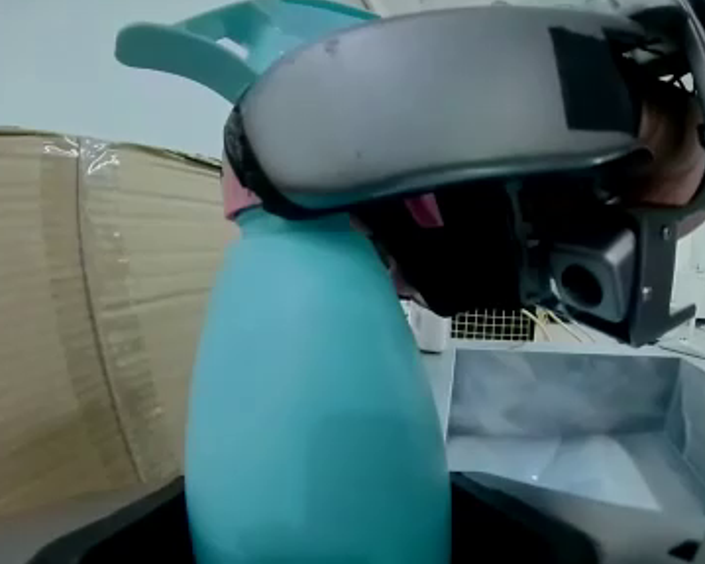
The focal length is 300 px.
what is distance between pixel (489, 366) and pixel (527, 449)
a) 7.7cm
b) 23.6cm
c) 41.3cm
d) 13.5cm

d

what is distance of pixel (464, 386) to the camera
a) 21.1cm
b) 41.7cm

b

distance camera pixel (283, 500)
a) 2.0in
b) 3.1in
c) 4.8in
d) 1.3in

a

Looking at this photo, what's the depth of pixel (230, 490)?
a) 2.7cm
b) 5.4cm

b

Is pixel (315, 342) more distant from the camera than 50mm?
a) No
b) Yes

b

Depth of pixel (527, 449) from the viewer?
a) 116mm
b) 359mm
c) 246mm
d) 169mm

b

